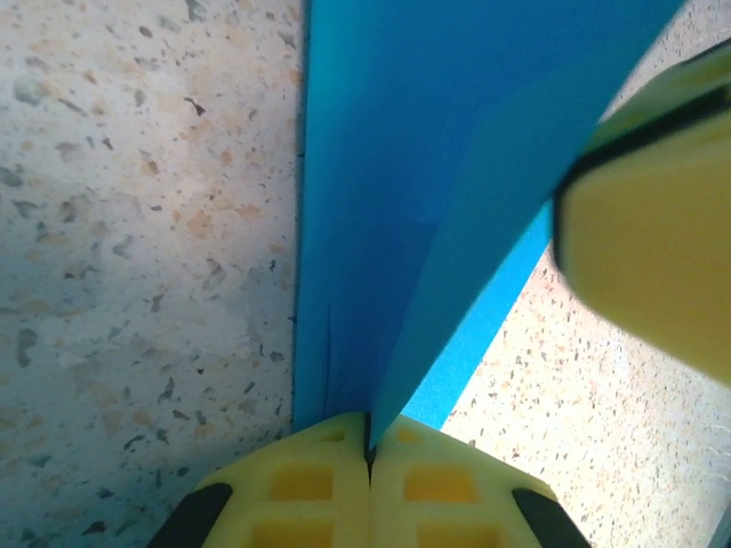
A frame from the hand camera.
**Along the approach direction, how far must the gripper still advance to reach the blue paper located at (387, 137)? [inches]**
1.0 inches

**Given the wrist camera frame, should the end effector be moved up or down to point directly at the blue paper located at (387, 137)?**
up

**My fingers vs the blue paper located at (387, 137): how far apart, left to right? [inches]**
right by 0.1 inches

